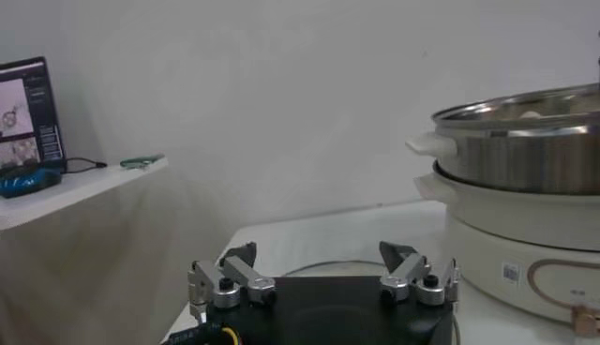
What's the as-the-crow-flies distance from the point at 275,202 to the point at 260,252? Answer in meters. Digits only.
0.171
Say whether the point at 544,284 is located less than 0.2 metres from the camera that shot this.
No
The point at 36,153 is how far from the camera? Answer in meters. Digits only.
0.666
